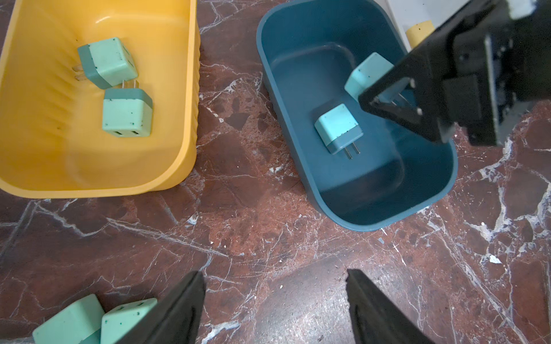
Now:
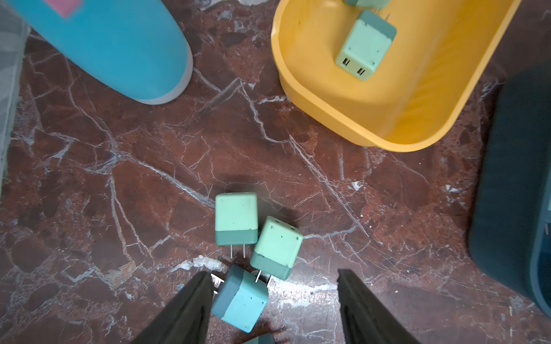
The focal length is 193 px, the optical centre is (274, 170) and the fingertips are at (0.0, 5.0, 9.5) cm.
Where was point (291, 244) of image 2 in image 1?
[133, 323]
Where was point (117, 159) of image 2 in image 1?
out of view
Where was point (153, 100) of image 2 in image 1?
out of view
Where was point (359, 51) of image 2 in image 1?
[116, 122]
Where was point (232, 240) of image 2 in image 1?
out of view
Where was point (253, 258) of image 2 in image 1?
out of view
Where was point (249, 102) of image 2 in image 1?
[51, 215]
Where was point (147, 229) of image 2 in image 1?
out of view
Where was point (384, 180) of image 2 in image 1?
[216, 199]
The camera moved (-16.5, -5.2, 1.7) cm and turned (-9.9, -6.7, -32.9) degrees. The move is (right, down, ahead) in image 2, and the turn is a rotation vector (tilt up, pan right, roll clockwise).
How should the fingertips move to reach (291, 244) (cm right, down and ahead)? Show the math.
In image 1: (133, 323)
Lens distortion: small
Without the rotation = (133, 323) rotated by (9.9, 6.7, 32.9) degrees = (131, 190)
Shift in x = 131 - 291 = -160 px
Pixels from centre = 131 - 274 = -143 px
Depth = (focal length · move right - pixels from centre · move ahead) / shift = (193 · (-16.5) - (-143) · 1.7) / (-160) = (-3184.5 - (-243.1)) / (-160) = -2941.4 / (-160) = 18.4 cm
Right of the camera ≈ 1.7 cm
Down from the camera ≈ 6.6 cm
From the fingertips = (right, down, depth) - fingertips = (1.7, 6.6, 18.4) - (0.0, 5.0, 9.5) = (1.7, 1.6, 8.9) cm
Would the fingertips close on that exact spot? no
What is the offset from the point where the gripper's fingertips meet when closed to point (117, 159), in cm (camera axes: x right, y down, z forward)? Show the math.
In image 1: out of view, so can't triangulate
Depth ≈ 20.5 cm
Right of the camera = (x - centre x) · depth / focal length = (117 - 274) · 20.5 / 193 = -16.7 cm
Down from the camera = (y - centre y) · depth / focal length = (159 - 170) · 20.5 / 193 = -1.2 cm
From the fingertips = (right, down, depth) - fingertips = (-16.7, -1.2, 20.5) - (0.0, 5.0, 9.5) = (-16.7, -6.2, 11.0) cm
Would the fingertips close on that exact spot? no
